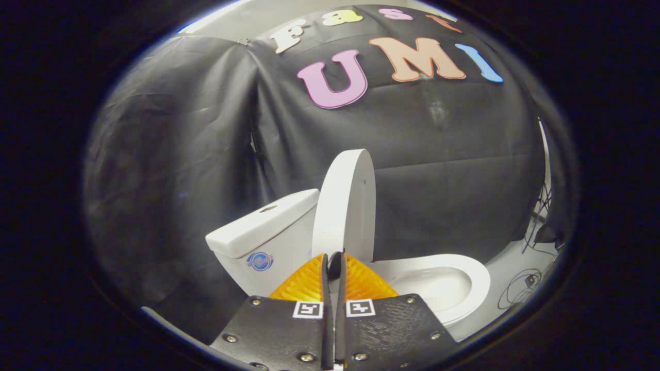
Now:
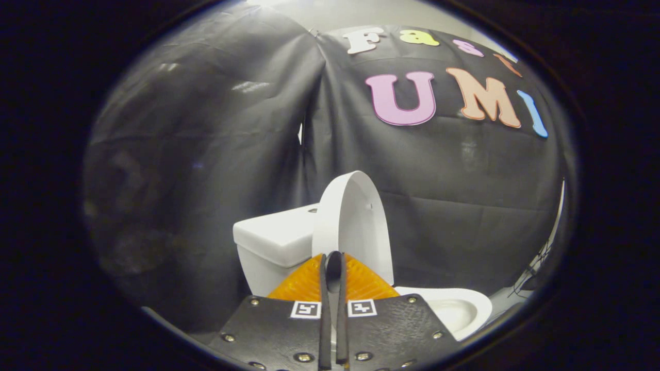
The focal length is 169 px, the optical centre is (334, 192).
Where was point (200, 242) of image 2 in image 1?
[199, 258]
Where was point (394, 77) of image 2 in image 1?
[321, 64]
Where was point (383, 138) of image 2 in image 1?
[327, 123]
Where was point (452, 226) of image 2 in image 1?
[418, 189]
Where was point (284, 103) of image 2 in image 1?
[227, 121]
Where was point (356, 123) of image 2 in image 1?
[298, 117]
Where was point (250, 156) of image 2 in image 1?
[212, 177]
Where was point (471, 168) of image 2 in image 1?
[420, 129]
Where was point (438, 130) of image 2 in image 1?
[376, 101]
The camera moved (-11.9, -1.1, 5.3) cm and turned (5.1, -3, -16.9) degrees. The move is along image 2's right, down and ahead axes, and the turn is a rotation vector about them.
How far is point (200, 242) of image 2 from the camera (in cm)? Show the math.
Match in image 1: (199, 258)
Lens distortion: too large to triangulate
Depth by eye ≈ 35.0 cm
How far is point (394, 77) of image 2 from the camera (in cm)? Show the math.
Match in image 1: (321, 64)
Lens distortion: too large to triangulate
Depth by eye ≈ 61.8 cm
